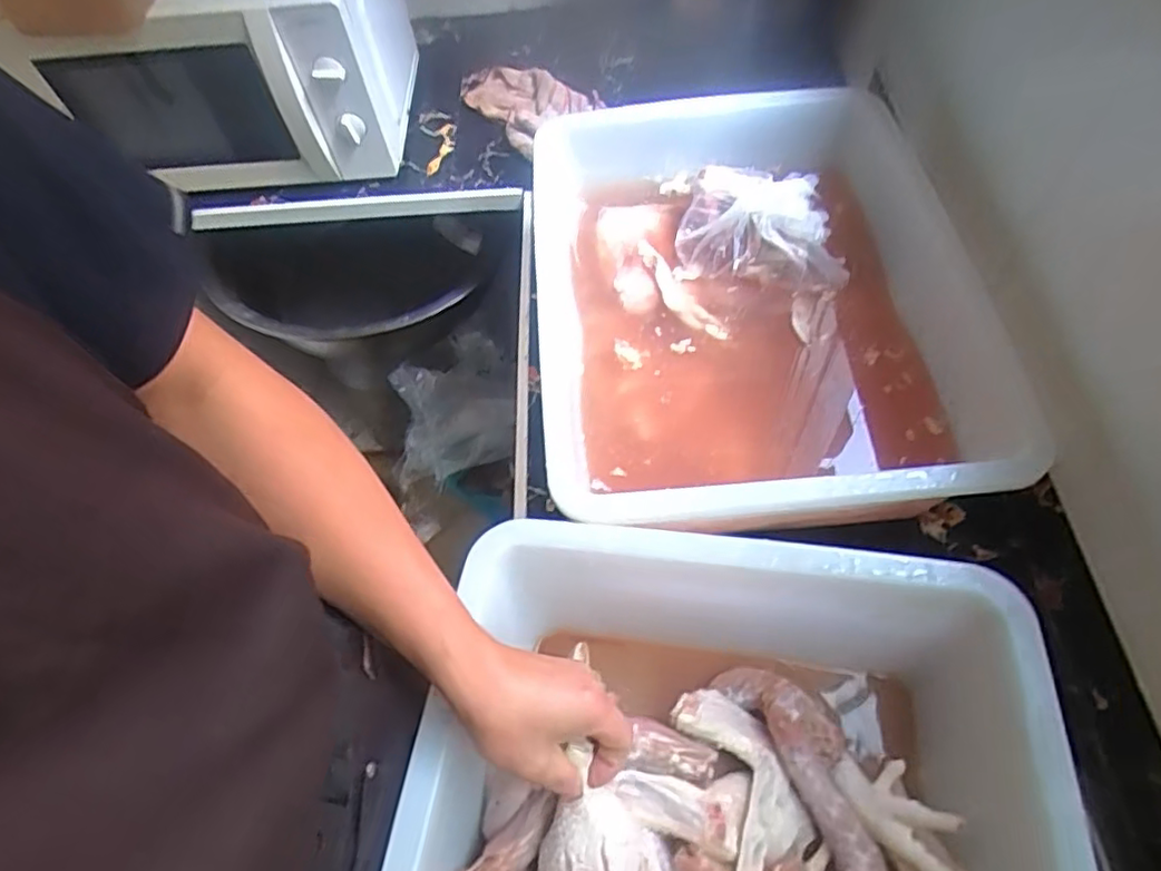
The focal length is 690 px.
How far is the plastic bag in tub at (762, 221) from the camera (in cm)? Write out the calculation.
Edges: (678, 261), (843, 261)
Real span ≈ 16.5 cm
Span in the image = 843 - 678 = 165 px
Depth = focal length · real span / span in the image = 690 · 16.5 / 165 = 69.0 cm
